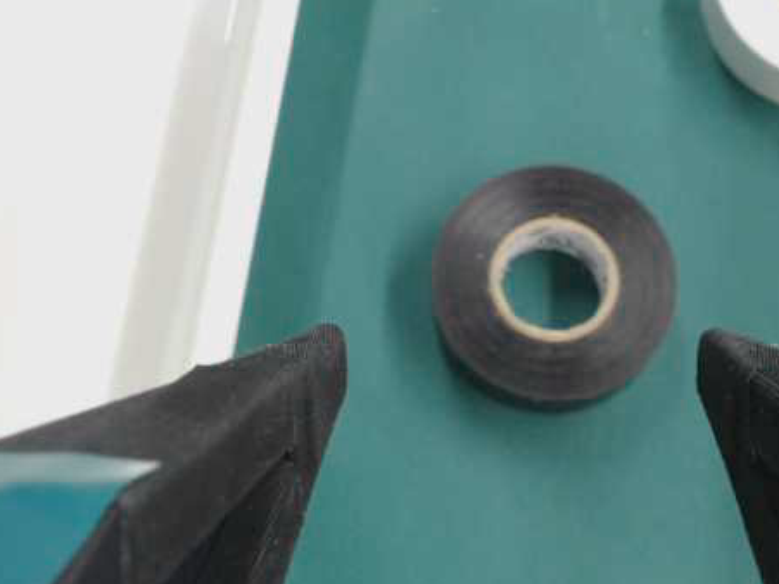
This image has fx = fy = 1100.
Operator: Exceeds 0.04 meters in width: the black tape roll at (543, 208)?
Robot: yes
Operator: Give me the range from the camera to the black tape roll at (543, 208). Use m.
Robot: 0.317
